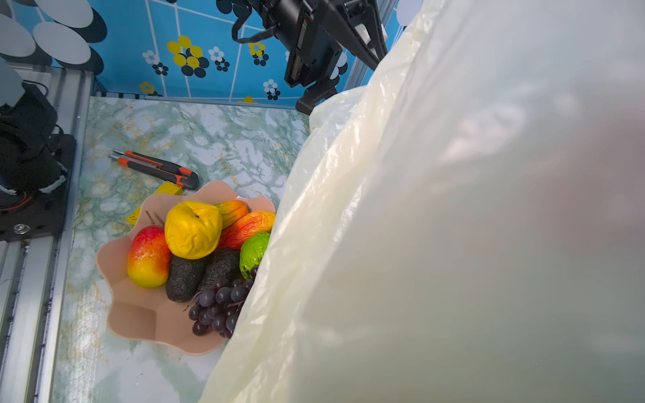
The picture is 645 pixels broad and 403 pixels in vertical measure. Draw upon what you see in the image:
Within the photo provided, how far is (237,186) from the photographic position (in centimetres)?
50.1

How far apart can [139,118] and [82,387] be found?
0.472 metres

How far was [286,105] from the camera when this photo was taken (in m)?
0.824

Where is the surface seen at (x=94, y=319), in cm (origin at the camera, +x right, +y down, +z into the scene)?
(-32.9, 15.4, 30.0)

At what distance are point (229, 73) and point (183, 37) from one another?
4.97 inches

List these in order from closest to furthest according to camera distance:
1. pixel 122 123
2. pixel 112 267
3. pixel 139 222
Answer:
pixel 112 267, pixel 139 222, pixel 122 123

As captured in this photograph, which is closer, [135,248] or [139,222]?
[135,248]

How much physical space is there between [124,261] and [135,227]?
50 millimetres

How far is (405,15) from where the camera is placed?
66.6cm

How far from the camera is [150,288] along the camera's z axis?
0.314 m

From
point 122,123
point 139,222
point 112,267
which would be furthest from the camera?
point 122,123

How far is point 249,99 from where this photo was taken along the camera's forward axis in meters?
0.745

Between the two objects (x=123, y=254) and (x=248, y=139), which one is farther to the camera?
(x=248, y=139)

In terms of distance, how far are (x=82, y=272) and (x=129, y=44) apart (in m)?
0.491

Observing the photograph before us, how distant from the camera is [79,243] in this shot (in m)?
0.339

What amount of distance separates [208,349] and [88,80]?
2.092ft

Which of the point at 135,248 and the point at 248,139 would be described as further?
the point at 248,139

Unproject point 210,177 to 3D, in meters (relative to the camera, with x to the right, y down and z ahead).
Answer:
(-0.284, -0.038, 0.489)

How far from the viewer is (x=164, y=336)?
0.927 ft

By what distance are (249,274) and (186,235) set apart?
3.84 inches

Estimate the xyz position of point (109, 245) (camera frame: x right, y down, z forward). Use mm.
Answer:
(-307, 61, 298)

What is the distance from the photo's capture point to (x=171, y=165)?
0.452 meters

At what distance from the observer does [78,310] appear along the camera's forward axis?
0.983 feet
